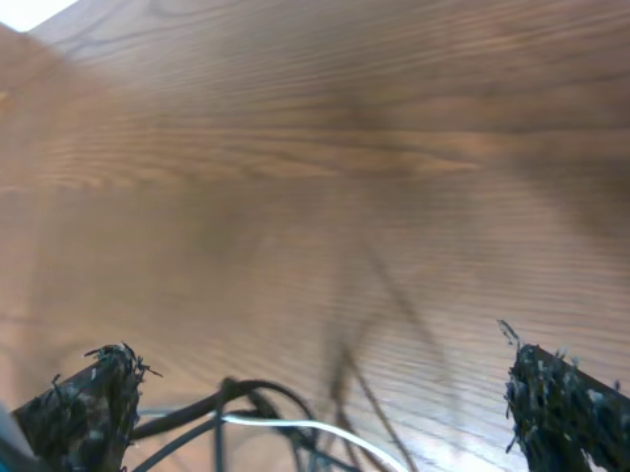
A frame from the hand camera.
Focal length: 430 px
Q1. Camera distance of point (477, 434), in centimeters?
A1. Roughly 22.8 centimeters.

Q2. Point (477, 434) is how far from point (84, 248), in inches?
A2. Roughly 19.0 inches.

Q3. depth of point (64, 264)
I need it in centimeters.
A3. Roughly 54.4 centimeters.

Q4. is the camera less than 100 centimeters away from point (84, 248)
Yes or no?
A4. Yes.

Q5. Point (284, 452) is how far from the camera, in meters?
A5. Roughly 0.296 meters.

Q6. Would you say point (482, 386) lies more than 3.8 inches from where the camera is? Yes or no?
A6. Yes.

